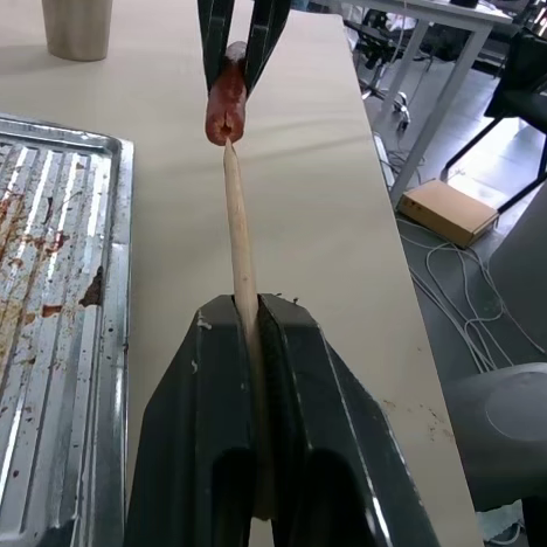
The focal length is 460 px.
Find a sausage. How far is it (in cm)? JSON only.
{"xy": [227, 99], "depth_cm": 16.6}
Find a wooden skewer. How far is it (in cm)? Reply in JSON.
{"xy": [244, 286], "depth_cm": 10.0}
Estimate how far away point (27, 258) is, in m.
0.183
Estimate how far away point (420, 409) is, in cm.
16.7
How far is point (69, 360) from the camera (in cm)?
14.7
